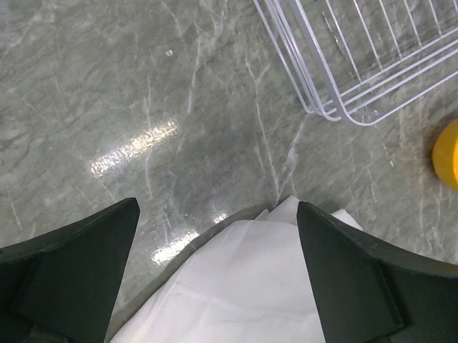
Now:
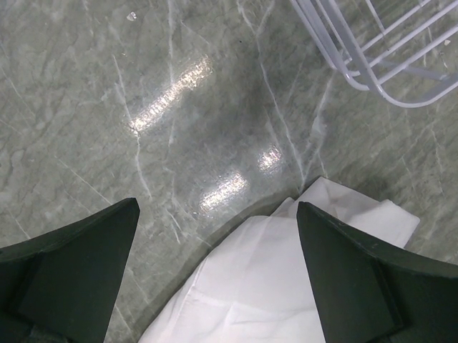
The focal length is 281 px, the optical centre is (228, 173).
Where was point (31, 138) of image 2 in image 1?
[56, 128]
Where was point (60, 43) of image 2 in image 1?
[108, 60]
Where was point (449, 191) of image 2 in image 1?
[381, 218]
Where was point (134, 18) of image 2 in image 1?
[170, 54]
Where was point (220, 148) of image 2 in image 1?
[217, 161]
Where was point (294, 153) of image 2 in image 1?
[273, 174]
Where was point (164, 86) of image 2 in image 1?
[183, 106]
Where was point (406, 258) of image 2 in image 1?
on the gripper
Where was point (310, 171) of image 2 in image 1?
[284, 189]
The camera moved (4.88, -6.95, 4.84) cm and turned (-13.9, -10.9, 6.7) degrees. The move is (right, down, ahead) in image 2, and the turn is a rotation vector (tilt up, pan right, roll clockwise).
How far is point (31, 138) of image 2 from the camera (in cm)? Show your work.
Match in image 1: (56, 128)
Lens distortion: small
Corrected for the turn = (56, 128) rotated by (13.9, 10.9, -6.7) degrees = (107, 79)
Disparity in x = 107 - 31 = 76 px
Pixels from centre = 107 - 228 = -121 px
Depth = (focal length × move right - pixels from centre × move ahead) / disparity = (281 × 4.88 - (-121) × 4.84) / 76 = (1371.28 - (-585.64)) / 76 = 1956.92 / 76 = 25.7 cm
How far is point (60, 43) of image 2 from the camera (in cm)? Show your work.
Match in image 1: (108, 60)
Lens distortion: small
Corrected for the turn = (108, 60) rotated by (13.9, 10.9, -6.7) degrees = (139, -4)
Disparity in x = 139 - 60 = 79 px
Pixels from centre = 139 - 228 = -89 px
Depth = (focal length × move right - pixels from centre × move ahead) / disparity = (281 × 4.88 - (-89) × 4.84) / 79 = (1371.28 - (-430.76)) / 79 = 1802.04 / 79 = 22.8 cm
